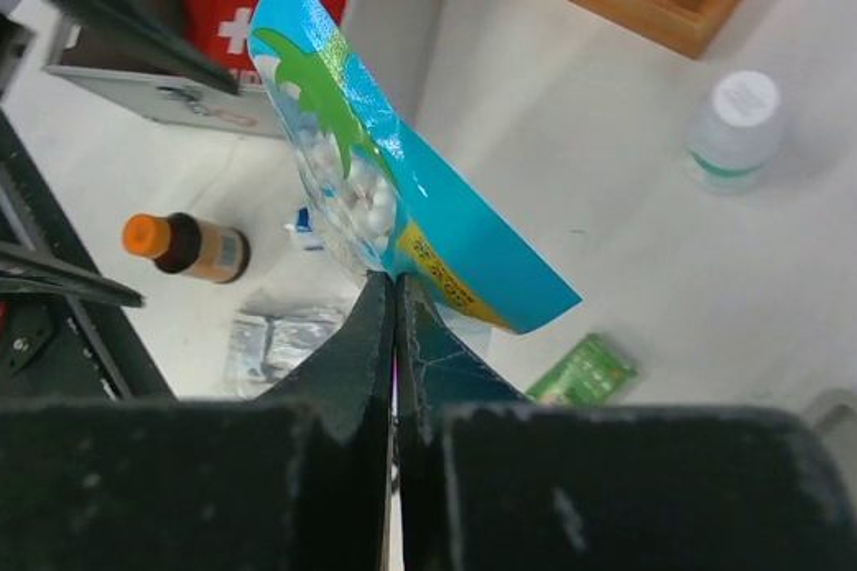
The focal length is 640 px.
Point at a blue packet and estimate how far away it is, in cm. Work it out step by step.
Location: (398, 209)
Edges: (250, 35), (500, 326)
Size in the image = sqrt((500 - 250)^2 + (326 - 35)^2) = 384 px
Physical size ≈ 8.2 cm
Depth = focal length * physical size / size in the image = 640 * 8.2 / 384 = 13.7 cm
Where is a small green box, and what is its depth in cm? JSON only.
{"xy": [592, 371], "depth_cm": 37.3}
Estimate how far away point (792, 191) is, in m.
0.373
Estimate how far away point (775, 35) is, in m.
0.394
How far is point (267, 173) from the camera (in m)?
0.514
